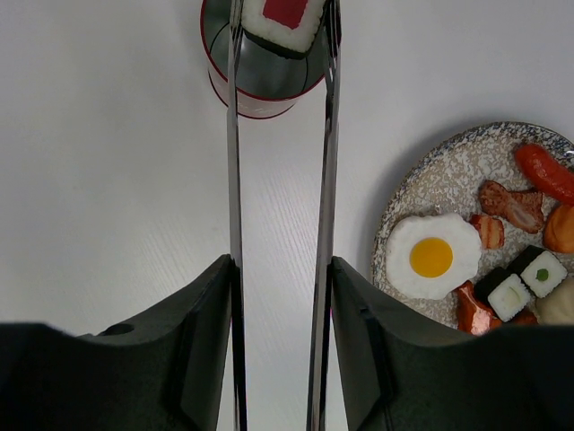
[request] What depth would a depth sensor at the camera report for the spot at column 300, row 121?
[reply] 314 mm
[request] Between the spot at column 1, row 258 and the spot at column 195, row 411, how far is it?
[reply] 304 mm
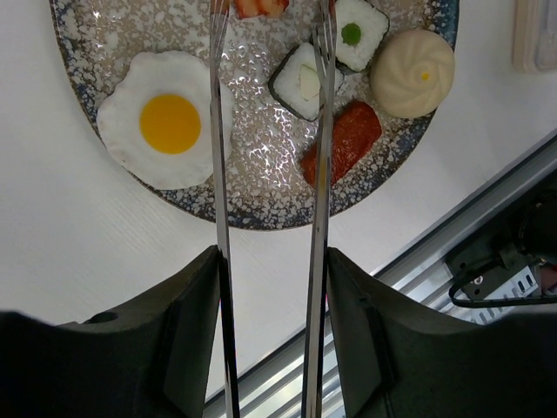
[request] What depth would a depth sensor at the camera report for the spot at column 164, row 33?
[reply] 223 mm
[request] Between the spot at column 261, row 197 and the spot at column 134, row 149, how far is it?
[reply] 98 mm
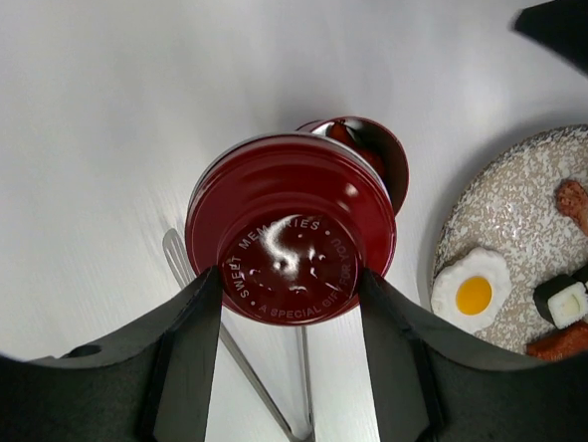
[request] What depth would a depth sensor at the camera report for the spot at column 471, row 190?
[reply] 347 mm
[request] Between the spot at column 336, row 34 and the spot at column 227, row 46, how far is it?
[reply] 92 mm
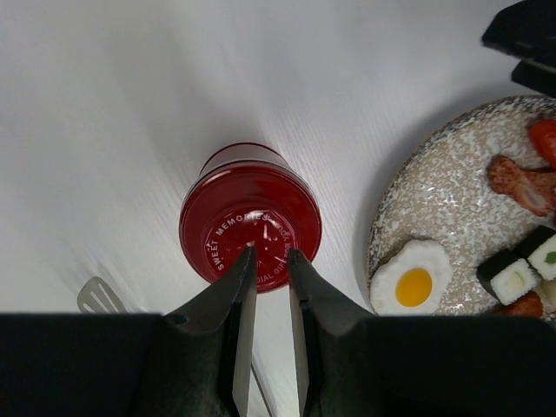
[request] What depth would a depth sensor at the camera report for the spot at column 300, row 255?
[reply] 131 mm
[request] Between the spot at column 329, row 112 and the spot at column 482, row 223, how far is it?
[reply] 186 mm
